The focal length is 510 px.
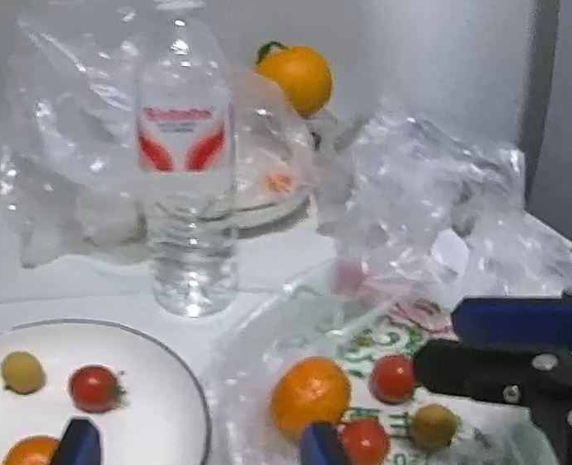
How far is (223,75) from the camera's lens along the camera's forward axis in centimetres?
29.8

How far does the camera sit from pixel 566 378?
0.113 m

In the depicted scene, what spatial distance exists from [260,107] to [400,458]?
1.053 feet

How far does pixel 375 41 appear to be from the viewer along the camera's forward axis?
2.406 ft

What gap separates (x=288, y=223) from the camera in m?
0.493

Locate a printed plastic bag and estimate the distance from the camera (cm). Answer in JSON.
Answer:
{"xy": [464, 460], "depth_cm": 25.2}

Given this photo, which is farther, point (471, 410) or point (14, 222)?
point (14, 222)

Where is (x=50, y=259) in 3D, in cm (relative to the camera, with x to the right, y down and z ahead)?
(-20.6, 2.0, 41.1)

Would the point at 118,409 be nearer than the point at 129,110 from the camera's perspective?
Yes

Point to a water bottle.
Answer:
(189, 147)

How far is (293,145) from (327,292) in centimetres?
17.9

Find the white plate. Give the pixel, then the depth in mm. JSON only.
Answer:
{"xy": [175, 386], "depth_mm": 259}

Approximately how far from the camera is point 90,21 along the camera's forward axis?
1.322ft

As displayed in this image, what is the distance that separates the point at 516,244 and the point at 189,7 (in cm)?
27.9

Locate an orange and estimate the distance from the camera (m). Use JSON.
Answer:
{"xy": [295, 78], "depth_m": 0.584}

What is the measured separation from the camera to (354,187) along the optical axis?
1.181ft

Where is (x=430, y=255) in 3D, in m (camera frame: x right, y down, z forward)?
(0.099, 0.013, 0.336)

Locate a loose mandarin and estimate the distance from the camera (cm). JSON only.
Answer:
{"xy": [311, 398], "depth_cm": 24.2}

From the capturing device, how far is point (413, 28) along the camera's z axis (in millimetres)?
752

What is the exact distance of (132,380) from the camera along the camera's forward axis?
0.271 m

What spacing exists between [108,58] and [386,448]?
1.037 feet

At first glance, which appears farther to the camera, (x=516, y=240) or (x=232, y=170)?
(x=516, y=240)

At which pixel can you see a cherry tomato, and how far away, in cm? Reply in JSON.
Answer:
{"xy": [95, 387], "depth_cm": 24.9}
